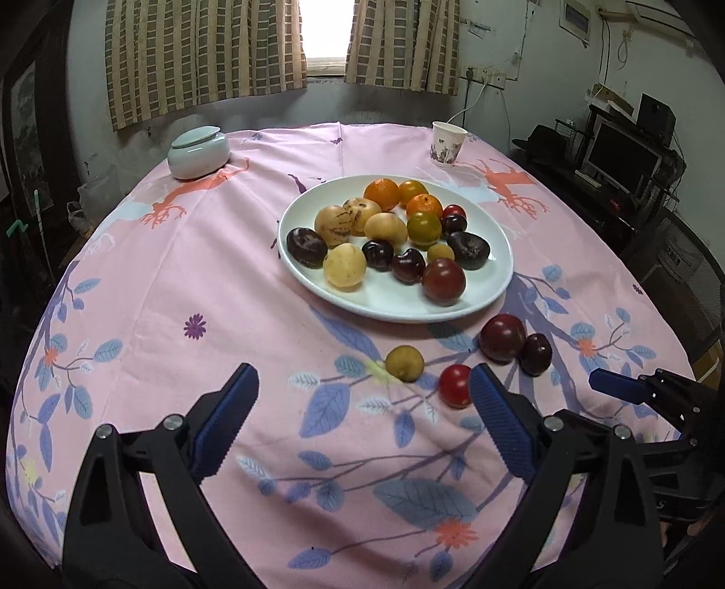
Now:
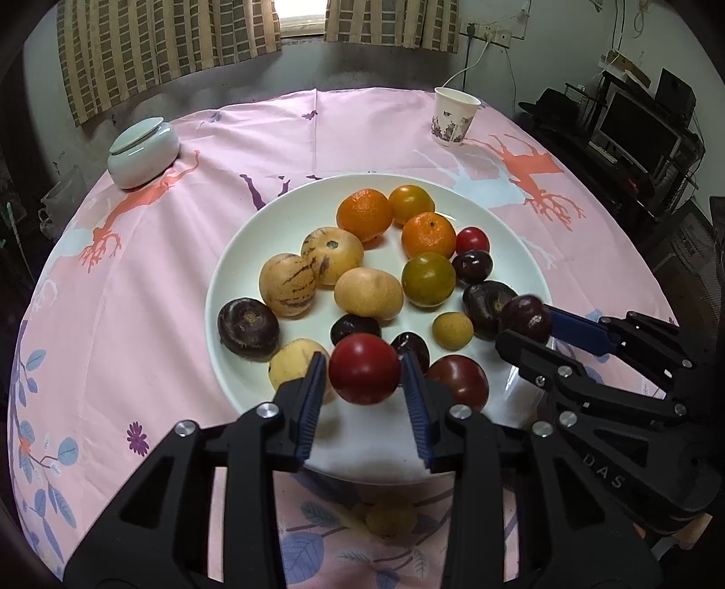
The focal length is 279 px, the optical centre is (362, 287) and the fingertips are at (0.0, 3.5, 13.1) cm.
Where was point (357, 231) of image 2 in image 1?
[378, 202]
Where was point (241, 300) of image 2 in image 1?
[303, 228]
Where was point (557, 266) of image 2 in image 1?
[522, 238]
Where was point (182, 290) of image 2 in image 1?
[249, 238]
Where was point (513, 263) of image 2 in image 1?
[485, 229]
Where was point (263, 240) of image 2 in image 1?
[313, 206]
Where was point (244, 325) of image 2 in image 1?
[306, 238]
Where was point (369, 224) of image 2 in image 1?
[386, 199]
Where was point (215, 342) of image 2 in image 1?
[286, 250]
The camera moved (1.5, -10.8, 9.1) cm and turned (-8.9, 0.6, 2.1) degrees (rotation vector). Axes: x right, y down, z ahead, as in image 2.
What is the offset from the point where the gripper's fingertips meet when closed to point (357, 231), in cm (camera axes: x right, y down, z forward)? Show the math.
Same point in image 1: (378, 202)
Lens distortion: small
Without the rotation = (378, 202) rotated by (8.9, -0.6, -2.1) degrees = (372, 151)
Parallax in y = 151 - 231 = -80 px
Pixels from centre = 151 - 287 = -136 px
Depth = (focal length × move down - pixels from centre × move ahead) / parallax = (279 × (-10.8) - (-136) × 9.1) / (-80) = (-3013.2 - (-1237.6)) / (-80) = -1775.6 / (-80) = 22.2 cm
Right of the camera = (x - centre x) × depth / focal length = (357 - 362) × 22.2 / 279 = -0.4 cm
Down from the camera = (y - centre y) × depth / focal length = (231 - 287) × 22.2 / 279 = -4.5 cm
From the fingertips = (right, down, depth) - fingertips = (-0.4, -4.5, 22.2) - (0.0, 3.5, 13.1) = (-0.4, -8.0, 9.1) cm
Between the fingers? no
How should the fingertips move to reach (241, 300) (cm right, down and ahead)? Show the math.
Same point in image 1: (303, 228)
Lens distortion: small
Without the rotation = (303, 228) rotated by (8.9, -0.6, -2.1) degrees = (294, 183)
Parallax in y = 183 - 300 = -117 px
Pixels from centre = 183 - 287 = -104 px
Depth = (focal length × move down - pixels from centre × move ahead) / parallax = (279 × (-10.8) - (-104) × 9.1) / (-117) = (-3013.2 - (-946.4)) / (-117) = -2066.8 / (-117) = 17.7 cm
Right of the camera ≈ -8.2 cm
Down from the camera ≈ 0.9 cm
From the fingertips = (right, down, depth) - fingertips = (-8.2, 0.9, 17.7) - (0.0, 3.5, 13.1) = (-8.2, -2.6, 4.6) cm
Between the fingers? no
